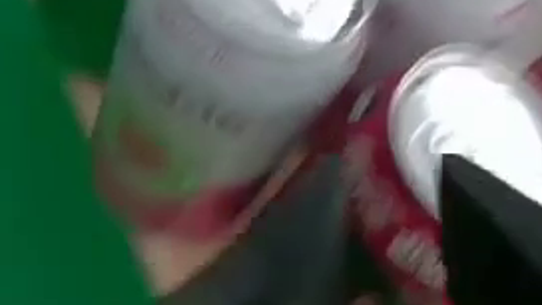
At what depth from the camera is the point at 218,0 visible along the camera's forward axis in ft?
0.501

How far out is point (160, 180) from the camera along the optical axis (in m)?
0.198

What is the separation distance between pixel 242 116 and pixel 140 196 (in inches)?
2.57

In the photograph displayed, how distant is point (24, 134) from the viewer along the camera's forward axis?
406 millimetres

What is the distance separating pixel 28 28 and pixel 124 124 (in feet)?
0.922

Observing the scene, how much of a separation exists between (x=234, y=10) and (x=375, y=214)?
0.059m

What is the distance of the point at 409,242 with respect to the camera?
6.03 inches

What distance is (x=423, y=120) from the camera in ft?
0.500

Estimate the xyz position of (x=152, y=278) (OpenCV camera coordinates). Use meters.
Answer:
(-0.041, 0.044, 0.244)

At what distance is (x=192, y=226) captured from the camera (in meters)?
0.226

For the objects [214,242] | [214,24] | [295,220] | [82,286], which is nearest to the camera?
[295,220]

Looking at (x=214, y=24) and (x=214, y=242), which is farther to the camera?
(x=214, y=242)

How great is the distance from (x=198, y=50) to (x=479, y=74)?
0.239ft

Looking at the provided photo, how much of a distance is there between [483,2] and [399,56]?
0.031 meters

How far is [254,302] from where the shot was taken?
0.208ft

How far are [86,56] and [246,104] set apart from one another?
4.30 inches

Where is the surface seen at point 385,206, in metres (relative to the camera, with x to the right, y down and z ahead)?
(0.027, 0.012, 0.154)

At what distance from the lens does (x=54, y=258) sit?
0.381 m

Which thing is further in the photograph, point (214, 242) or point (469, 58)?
point (214, 242)

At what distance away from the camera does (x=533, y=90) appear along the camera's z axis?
172mm

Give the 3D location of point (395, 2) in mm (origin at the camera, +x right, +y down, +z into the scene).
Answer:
(38, -46, 193)

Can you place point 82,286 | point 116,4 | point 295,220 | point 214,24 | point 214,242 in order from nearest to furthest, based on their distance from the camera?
point 295,220, point 214,24, point 116,4, point 214,242, point 82,286

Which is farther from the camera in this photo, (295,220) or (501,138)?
(501,138)
